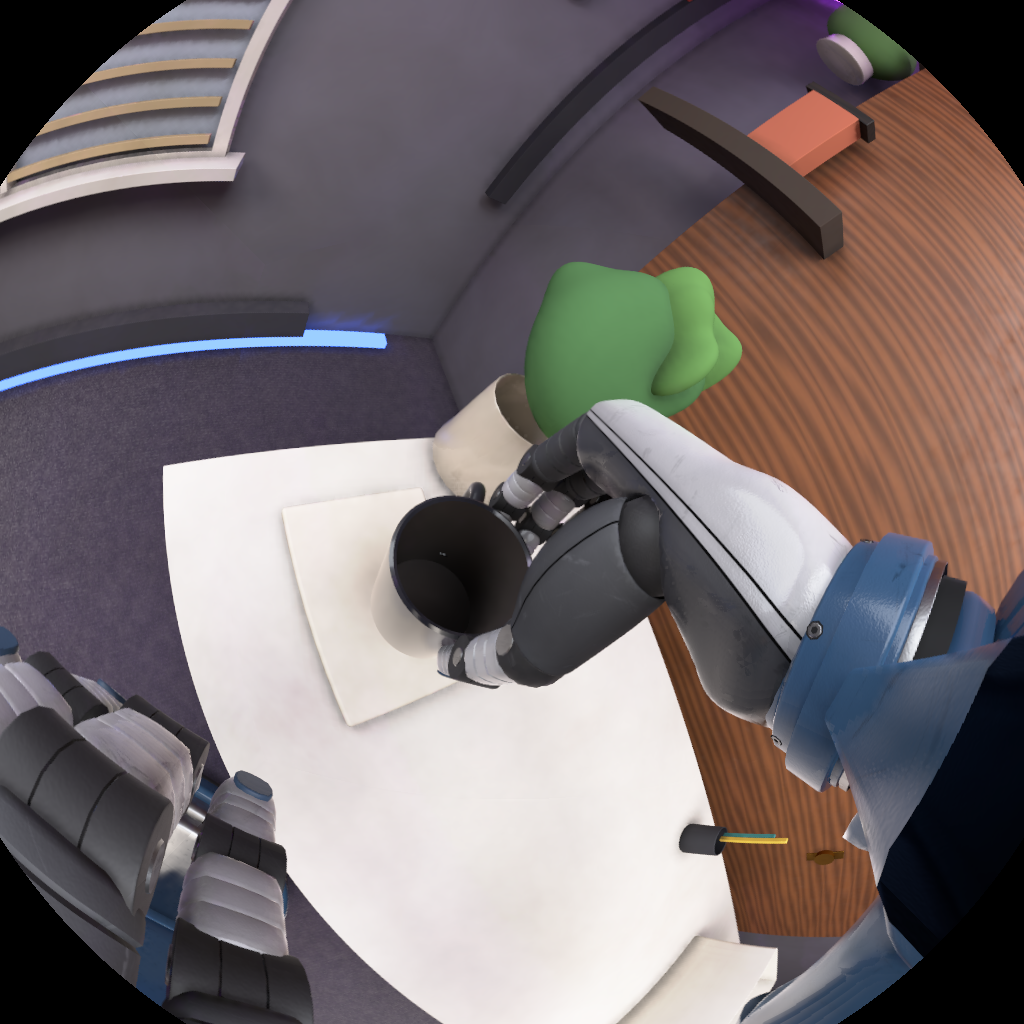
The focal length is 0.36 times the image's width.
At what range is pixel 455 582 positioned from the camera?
300 millimetres

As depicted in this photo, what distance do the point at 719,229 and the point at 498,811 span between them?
1081 mm

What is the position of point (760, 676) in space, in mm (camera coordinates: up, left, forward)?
(-36, -54, 62)

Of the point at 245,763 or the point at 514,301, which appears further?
the point at 514,301

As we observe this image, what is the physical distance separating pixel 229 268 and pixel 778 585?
1.603 m

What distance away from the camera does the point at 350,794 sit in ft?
0.877

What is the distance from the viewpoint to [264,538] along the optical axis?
0.327 metres

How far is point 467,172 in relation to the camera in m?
0.903

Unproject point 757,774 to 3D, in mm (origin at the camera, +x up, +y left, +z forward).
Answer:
(-668, -625, 610)

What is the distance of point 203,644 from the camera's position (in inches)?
9.75

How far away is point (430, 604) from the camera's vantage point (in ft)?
0.919

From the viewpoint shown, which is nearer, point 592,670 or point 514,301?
point 592,670

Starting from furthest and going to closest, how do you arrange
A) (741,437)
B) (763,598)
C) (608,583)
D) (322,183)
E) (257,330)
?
1. (257,330)
2. (322,183)
3. (741,437)
4. (608,583)
5. (763,598)

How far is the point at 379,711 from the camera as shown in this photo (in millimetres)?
315

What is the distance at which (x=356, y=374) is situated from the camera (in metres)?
1.399

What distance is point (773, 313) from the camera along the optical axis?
503 mm

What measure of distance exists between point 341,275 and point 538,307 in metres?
0.809

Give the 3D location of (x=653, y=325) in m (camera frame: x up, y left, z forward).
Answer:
(0.168, -0.128, 0.284)

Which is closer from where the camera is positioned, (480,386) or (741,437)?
(741,437)

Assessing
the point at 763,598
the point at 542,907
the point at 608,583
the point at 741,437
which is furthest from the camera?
the point at 741,437

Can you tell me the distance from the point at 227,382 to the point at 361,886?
1.511m

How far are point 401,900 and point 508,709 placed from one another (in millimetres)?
286

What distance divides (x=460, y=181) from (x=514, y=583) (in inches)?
56.63
